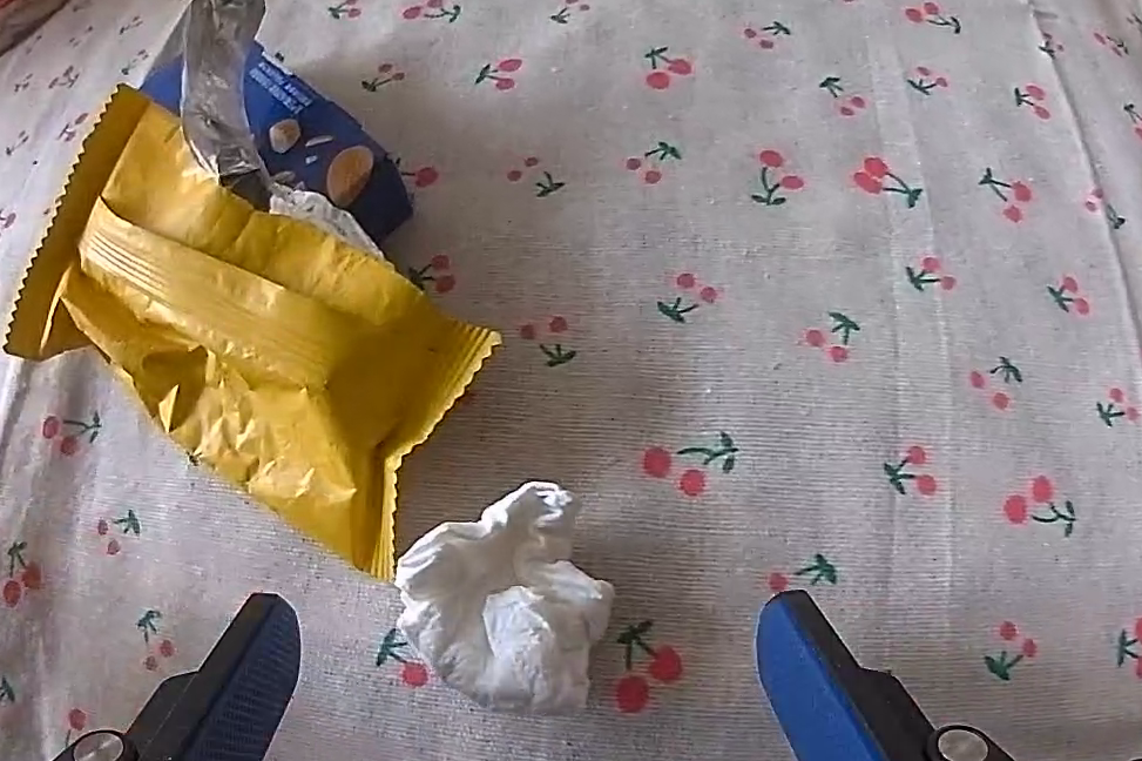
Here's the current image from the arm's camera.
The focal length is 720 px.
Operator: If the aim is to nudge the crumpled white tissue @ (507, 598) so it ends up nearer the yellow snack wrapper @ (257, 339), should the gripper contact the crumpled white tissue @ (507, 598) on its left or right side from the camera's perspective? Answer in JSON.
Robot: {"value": "right"}
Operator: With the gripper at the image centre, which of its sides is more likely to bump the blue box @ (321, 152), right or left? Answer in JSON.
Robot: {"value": "left"}
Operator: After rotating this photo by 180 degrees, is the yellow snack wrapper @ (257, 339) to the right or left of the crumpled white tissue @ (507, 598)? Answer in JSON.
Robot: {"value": "right"}
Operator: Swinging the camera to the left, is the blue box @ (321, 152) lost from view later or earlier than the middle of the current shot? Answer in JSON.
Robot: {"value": "later"}
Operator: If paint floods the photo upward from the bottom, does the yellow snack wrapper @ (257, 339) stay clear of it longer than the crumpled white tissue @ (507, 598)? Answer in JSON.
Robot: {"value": "yes"}
